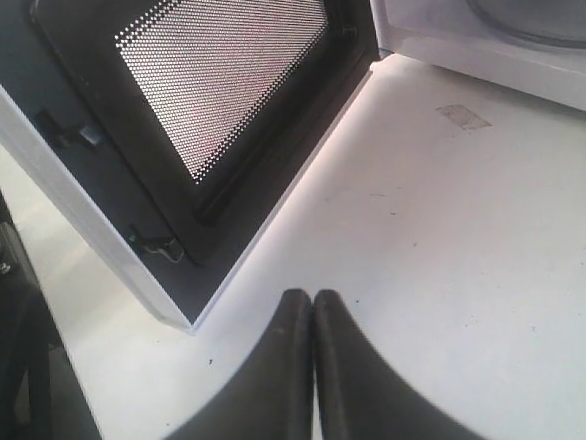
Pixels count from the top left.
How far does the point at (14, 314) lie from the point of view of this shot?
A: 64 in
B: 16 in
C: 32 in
B: 16 in
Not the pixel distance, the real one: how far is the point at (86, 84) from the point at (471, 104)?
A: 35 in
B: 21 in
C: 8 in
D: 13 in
D: 13 in
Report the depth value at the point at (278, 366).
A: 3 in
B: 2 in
A: 3 in
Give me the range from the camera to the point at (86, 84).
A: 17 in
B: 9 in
B: 9 in
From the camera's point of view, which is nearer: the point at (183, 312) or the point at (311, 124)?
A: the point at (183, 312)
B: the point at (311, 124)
A: the point at (183, 312)
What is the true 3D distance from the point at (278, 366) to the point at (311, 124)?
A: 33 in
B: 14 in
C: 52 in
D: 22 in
B: 14 in
